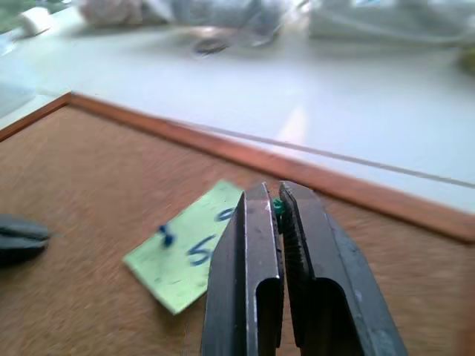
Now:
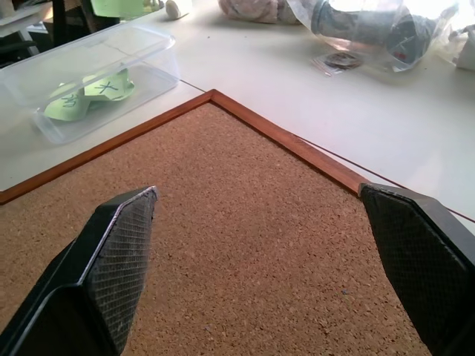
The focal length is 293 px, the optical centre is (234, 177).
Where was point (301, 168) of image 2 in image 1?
[166, 147]
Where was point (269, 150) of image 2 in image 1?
[131, 137]
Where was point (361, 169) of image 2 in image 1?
[231, 136]
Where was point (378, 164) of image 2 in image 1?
[248, 128]
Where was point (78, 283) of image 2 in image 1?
on the gripper
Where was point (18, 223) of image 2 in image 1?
out of view
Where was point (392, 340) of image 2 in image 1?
hidden
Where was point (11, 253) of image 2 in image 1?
out of view
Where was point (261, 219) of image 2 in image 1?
[120, 209]
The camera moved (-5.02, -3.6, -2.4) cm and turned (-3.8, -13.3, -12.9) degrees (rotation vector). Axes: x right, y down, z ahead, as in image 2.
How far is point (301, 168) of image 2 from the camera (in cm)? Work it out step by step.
In image 1: (166, 147)
Lens distortion: small
With the camera's turn undone = (166, 147) rotated by (3.8, 13.3, 12.9) degrees = (245, 121)
Shift in x = 245 - 301 = -56 px
Pixels from centre = 245 - 234 = 11 px
Depth = (focal length * move right - pixels from centre * move ahead) / shift = (293 * (-5.02) - 11 * (-2.4)) / (-56) = (-1470.86 - (-26.4)) / (-56) = -1444.46 / (-56) = 25.8 cm
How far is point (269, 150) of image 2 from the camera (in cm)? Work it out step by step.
In image 1: (131, 137)
Lens distortion: small
With the camera's turn undone = (131, 137) rotated by (3.8, 13.3, 12.9) degrees = (215, 106)
Shift in x = 215 - 269 = -54 px
Pixels from centre = 215 - 234 = -19 px
Depth = (focal length * move right - pixels from centre * move ahead) / shift = (293 * (-5.02) - (-19) * (-2.4)) / (-54) = (-1470.86 - 45.6) / (-54) = -1516.46 / (-54) = 28.1 cm
